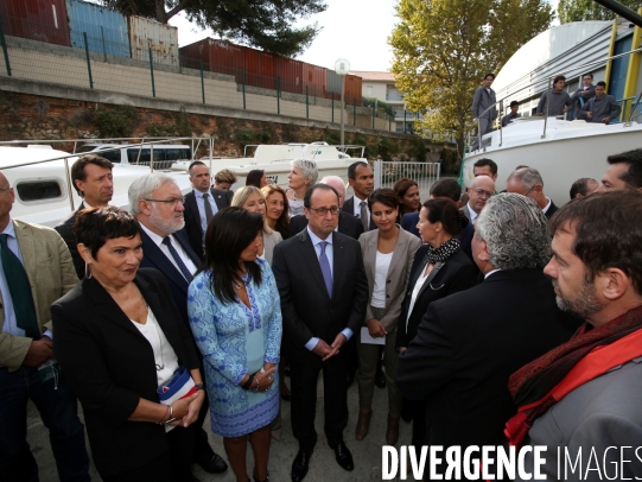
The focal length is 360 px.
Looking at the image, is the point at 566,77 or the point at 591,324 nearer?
the point at 591,324

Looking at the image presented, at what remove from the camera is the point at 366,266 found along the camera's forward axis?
2966mm

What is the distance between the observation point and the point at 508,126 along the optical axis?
7.13m

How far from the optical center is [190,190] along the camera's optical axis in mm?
5737

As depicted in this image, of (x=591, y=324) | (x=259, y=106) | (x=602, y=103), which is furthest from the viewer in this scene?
(x=259, y=106)

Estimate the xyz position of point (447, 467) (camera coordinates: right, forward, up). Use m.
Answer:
(0.60, 1.67, -1.07)

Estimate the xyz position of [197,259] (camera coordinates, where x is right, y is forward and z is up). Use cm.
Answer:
(-91, 269, -14)

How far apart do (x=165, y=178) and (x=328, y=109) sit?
20347 millimetres

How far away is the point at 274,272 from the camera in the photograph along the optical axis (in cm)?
267

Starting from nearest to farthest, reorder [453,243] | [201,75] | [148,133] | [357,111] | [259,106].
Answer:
1. [453,243]
2. [148,133]
3. [201,75]
4. [259,106]
5. [357,111]

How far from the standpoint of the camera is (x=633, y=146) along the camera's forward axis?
4531 mm

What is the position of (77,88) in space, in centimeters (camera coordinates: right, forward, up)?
(-738, 1120, 464)

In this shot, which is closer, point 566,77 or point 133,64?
point 566,77

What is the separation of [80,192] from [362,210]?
2913mm

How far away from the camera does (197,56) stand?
56.6 feet

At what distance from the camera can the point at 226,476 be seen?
256 cm

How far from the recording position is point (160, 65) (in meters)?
14.4

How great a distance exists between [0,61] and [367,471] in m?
14.1

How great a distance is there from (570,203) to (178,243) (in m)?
2.34

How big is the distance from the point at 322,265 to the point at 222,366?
974mm

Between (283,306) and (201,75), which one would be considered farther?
(201,75)

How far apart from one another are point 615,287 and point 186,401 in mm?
1976

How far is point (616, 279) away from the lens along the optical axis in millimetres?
1038
